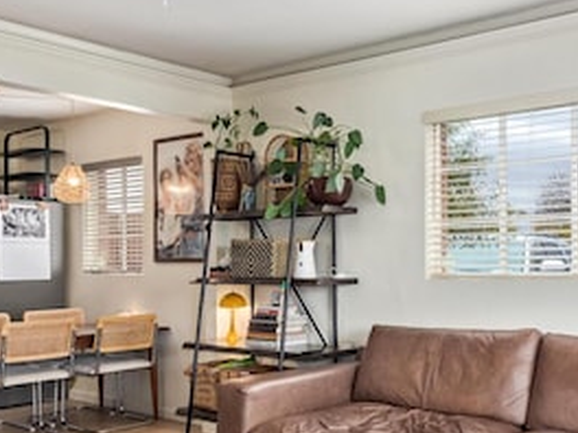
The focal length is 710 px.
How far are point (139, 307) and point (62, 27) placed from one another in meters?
2.54

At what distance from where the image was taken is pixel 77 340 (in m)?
5.63

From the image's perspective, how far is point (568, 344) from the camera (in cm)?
301

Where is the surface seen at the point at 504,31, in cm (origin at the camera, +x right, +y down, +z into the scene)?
(112, -96, 361)

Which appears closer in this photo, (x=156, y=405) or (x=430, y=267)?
(x=430, y=267)

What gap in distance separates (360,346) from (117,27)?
2.24m

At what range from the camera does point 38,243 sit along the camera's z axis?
678 cm

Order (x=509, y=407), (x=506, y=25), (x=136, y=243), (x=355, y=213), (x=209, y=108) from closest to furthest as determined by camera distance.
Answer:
(x=509, y=407) → (x=506, y=25) → (x=355, y=213) → (x=209, y=108) → (x=136, y=243)

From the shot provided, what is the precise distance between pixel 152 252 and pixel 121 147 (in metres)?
0.97

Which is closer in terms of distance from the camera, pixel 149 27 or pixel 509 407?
pixel 509 407

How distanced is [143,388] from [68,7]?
3.09 meters

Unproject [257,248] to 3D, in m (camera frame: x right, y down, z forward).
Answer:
(-0.17, 0.20, 4.50)

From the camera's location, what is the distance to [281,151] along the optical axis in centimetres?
475

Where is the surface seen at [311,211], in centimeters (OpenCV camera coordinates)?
(16, -3, 430)

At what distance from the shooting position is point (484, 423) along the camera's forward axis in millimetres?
3019

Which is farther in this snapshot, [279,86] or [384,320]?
[279,86]

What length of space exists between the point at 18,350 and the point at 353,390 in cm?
245

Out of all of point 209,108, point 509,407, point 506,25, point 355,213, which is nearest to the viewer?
point 509,407

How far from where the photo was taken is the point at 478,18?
145 inches

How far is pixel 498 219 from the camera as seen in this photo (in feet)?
12.0

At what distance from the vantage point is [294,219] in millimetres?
4515

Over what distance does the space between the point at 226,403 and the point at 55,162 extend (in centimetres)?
432

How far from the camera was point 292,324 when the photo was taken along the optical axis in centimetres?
431
